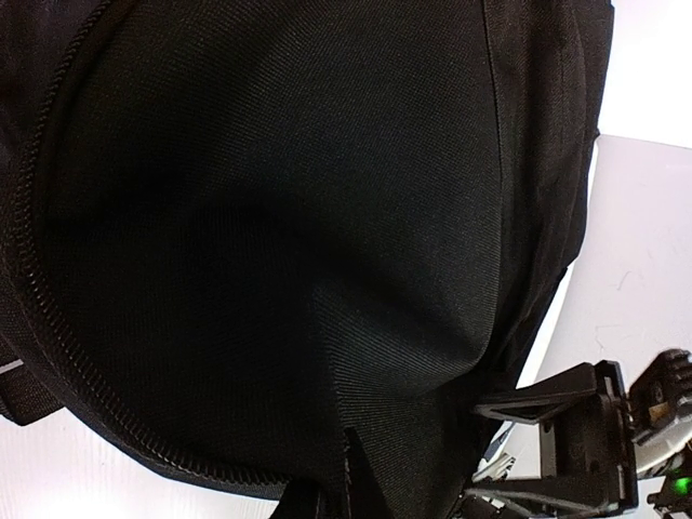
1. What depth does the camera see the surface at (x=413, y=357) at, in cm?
Roughly 13.4 centimetres from the viewpoint.
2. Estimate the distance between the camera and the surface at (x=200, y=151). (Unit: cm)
Roughly 9.5 centimetres.
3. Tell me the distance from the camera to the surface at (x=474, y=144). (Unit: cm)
About 13.3 centimetres from the camera.
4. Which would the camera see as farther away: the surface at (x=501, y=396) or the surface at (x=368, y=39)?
The surface at (x=501, y=396) is more distant.
